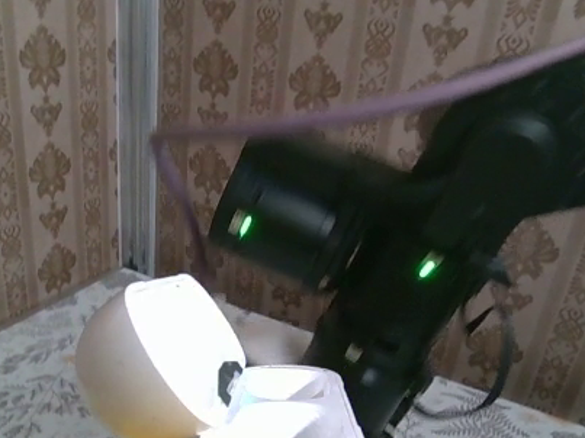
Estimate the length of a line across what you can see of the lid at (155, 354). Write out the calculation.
True size ≈ 1.9 cm
Edge pixels: (124, 291), (195, 434)
Apparent size = √((195 − 124)² + (434 − 291)²) = 160 px
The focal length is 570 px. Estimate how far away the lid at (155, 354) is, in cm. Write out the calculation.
Depth = focal length × true size ÷ apparent size = 570 × 1.9 ÷ 160 = 6.8 cm
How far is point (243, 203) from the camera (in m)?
0.26
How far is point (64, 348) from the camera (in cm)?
64.7
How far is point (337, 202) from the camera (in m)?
0.26
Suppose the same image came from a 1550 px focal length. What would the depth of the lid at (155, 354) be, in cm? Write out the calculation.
Depth = focal length × true size ÷ apparent size = 1550 × 1.9 ÷ 160 = 18.4 cm
